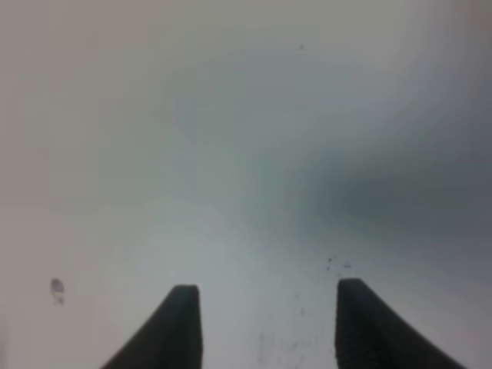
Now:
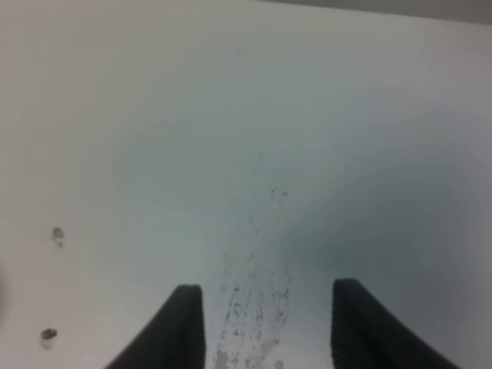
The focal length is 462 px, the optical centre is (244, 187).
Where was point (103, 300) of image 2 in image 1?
out of view
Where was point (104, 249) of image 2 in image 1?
[110, 312]
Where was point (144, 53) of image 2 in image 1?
[168, 46]
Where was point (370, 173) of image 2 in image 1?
[475, 248]
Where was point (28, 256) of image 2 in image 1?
[23, 309]
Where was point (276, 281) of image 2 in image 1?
out of view
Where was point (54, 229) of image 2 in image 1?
[54, 280]
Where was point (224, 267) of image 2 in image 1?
[258, 353]
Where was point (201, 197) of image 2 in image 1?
[233, 257]
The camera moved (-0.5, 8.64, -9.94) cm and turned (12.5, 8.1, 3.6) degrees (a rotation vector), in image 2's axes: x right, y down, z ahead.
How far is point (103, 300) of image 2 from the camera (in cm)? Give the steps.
Match in image 1: out of view, so can't triangulate
Depth by eye ~ 32.0 cm
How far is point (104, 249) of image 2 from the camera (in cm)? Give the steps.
Match in image 1: (110, 312)
Lens distortion: small
Without the rotation = (110, 312) rotated by (-12.5, -8.1, -3.6) degrees = (32, 452)
Shift in y = 452 - 249 = 203 px
Pixels from centre = 452 - 187 = 265 px
Depth = (focal length * move down - pixels from centre * move ahead) / shift = (462 * 8.64 - 265 * (-9.94)) / 203 = (3991.68 - (-2634.1)) / 203 = 6625.78 / 203 = 32.6 cm
